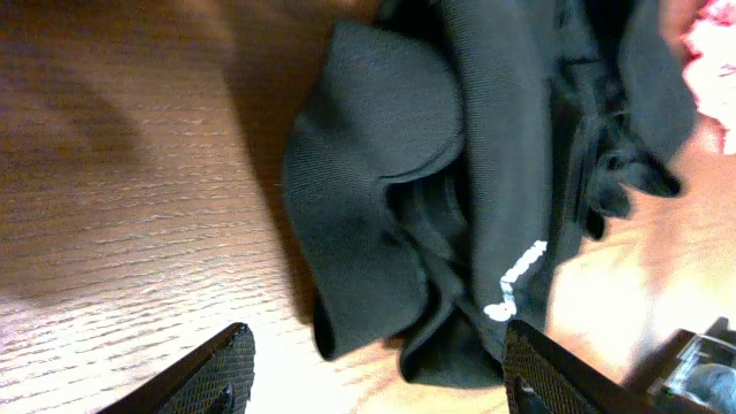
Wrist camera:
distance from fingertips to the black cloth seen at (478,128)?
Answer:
8.7 cm
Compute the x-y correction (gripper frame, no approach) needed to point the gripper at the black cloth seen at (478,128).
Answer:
right: 4.1 cm and up: 3.8 cm
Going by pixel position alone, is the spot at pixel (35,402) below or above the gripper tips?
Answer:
below
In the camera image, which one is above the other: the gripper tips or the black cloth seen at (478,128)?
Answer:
the black cloth seen at (478,128)
